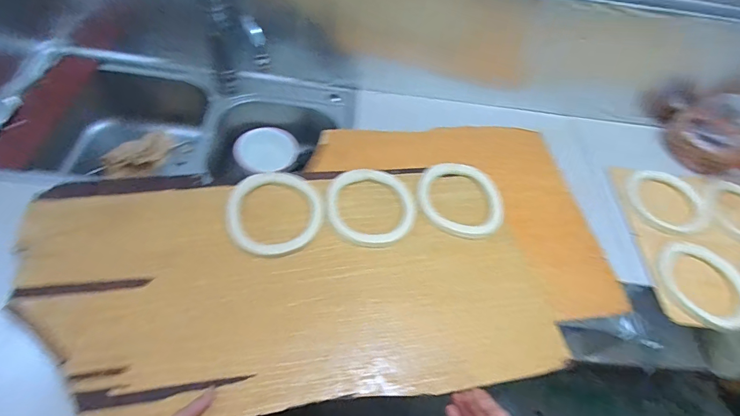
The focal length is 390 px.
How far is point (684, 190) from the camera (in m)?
0.931
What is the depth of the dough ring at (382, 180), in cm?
79.5
